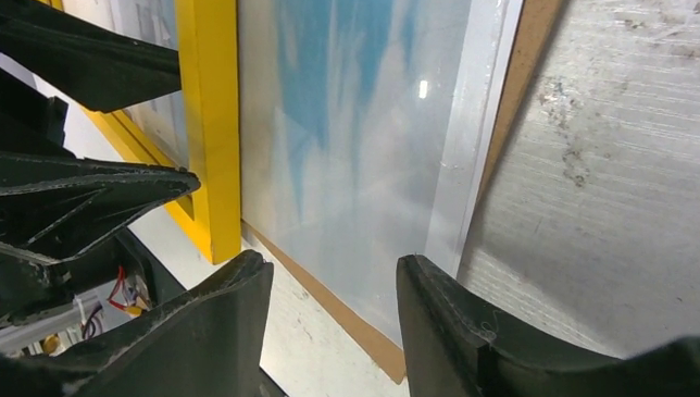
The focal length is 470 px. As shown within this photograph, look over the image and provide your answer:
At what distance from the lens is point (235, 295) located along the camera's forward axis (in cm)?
10.3

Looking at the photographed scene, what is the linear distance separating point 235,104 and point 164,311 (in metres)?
0.157

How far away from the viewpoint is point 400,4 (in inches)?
5.74

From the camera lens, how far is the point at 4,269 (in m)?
0.466

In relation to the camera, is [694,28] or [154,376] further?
[694,28]

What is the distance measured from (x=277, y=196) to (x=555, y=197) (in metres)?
0.142

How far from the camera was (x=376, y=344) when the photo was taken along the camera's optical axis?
0.219m

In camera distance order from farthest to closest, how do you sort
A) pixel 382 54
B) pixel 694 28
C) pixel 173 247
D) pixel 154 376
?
pixel 173 247 → pixel 382 54 → pixel 694 28 → pixel 154 376

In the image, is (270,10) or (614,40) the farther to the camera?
(270,10)

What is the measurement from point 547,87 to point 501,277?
6.3cm

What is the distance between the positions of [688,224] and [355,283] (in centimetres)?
13.3

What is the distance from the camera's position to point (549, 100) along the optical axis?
124 millimetres

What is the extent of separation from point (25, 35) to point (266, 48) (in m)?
0.105

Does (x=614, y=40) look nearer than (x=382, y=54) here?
Yes

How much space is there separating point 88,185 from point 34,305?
37.5cm

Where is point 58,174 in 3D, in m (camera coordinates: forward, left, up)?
(0.179, 0.113, 0.009)

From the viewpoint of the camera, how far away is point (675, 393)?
33mm

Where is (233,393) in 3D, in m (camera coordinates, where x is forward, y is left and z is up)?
(0.101, 0.025, -0.042)

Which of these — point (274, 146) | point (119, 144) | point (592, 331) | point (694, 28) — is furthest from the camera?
point (119, 144)

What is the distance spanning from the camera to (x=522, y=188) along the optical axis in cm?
13.8

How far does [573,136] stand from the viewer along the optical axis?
12.2 cm

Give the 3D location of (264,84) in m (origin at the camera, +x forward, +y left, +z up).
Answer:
(0.214, 0.039, 0.052)

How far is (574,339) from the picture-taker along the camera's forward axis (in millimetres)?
141
